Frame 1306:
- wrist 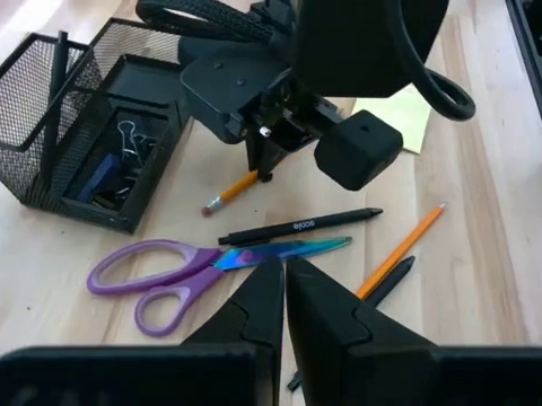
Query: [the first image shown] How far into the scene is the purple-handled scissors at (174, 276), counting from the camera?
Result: 27.5cm
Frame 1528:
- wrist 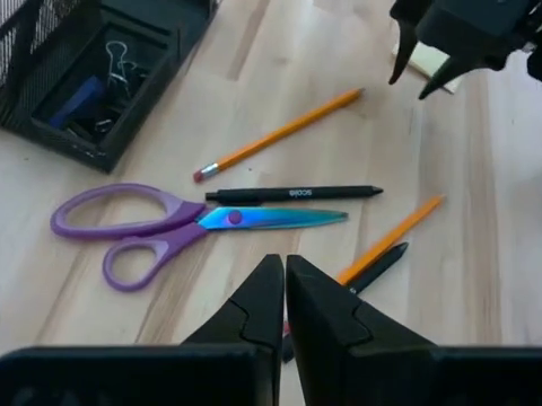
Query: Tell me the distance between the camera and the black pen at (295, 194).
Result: 28.3cm
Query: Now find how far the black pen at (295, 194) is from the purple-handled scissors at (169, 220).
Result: 9.6cm
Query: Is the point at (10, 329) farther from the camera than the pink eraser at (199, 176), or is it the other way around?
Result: The pink eraser at (199, 176)
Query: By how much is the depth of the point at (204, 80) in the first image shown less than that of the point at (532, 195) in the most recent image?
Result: 12.5cm
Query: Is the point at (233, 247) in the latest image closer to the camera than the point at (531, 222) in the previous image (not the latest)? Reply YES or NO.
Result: YES
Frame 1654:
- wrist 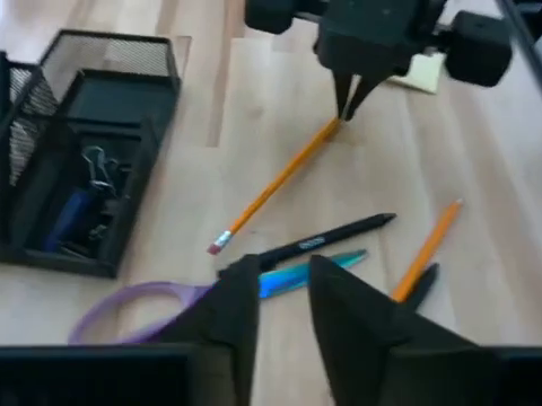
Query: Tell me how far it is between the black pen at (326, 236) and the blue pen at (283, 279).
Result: 4.7cm
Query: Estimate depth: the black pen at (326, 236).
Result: 27.5cm
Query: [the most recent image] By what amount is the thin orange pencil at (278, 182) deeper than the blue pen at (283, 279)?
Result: 4.3cm
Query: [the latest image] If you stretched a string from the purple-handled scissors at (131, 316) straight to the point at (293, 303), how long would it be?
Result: 11.1cm
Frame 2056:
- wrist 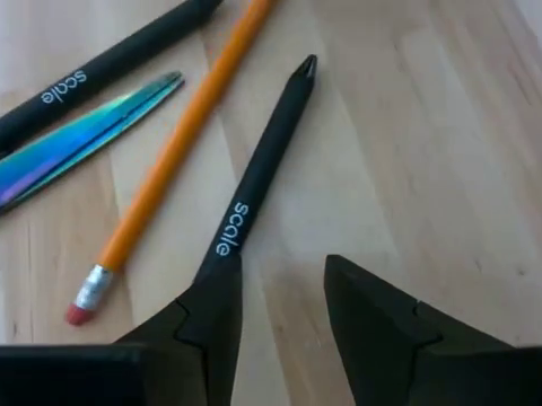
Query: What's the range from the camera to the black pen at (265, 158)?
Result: 12.4cm
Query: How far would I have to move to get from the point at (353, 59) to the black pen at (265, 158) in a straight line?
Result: 5.6cm
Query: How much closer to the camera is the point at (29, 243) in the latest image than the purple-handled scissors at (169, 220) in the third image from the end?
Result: 12.5cm
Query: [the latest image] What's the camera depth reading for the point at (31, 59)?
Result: 14.5cm
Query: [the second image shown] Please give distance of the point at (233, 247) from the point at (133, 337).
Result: 8.8cm
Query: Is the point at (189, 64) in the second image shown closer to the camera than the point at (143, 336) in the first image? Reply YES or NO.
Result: NO
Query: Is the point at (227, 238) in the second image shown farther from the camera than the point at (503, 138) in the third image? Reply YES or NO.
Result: NO
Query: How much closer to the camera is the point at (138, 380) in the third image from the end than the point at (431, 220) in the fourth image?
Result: 9.2cm
